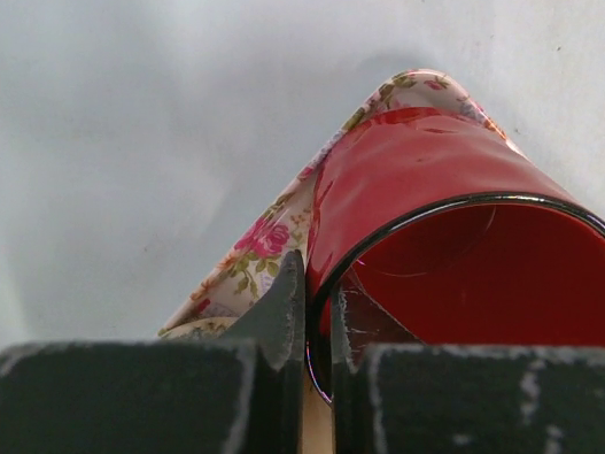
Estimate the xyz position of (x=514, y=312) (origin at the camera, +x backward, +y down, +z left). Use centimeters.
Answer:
(-15.2, 2.9, -7.3)

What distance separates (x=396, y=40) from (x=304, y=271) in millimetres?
106

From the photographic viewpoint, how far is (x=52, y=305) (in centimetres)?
20.0

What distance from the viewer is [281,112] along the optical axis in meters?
0.180

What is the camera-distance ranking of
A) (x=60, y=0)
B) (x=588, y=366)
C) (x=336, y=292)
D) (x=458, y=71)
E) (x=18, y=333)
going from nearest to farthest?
(x=588, y=366)
(x=336, y=292)
(x=60, y=0)
(x=458, y=71)
(x=18, y=333)

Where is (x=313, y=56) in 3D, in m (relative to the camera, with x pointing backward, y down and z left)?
(-0.174, -0.067, -0.005)

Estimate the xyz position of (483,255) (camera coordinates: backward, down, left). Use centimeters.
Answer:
(-17.4, 1.1, -7.2)

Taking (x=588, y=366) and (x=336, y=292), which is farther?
(x=336, y=292)

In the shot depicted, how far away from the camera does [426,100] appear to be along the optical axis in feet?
0.586

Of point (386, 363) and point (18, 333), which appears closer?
point (386, 363)

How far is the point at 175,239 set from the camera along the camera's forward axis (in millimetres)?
195

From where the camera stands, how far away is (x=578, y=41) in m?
0.182

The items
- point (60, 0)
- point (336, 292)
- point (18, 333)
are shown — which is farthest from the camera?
point (18, 333)

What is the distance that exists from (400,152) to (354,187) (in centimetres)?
2.0

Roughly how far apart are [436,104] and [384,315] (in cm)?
11.6

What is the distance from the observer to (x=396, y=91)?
0.174m

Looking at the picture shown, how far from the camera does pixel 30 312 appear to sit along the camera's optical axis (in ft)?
0.658

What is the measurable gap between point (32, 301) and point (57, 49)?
106mm

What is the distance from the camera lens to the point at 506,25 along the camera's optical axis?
177mm

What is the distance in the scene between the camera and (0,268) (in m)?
0.192

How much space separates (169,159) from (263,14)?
0.067 metres

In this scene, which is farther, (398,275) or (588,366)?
(398,275)

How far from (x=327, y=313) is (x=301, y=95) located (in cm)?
10.9
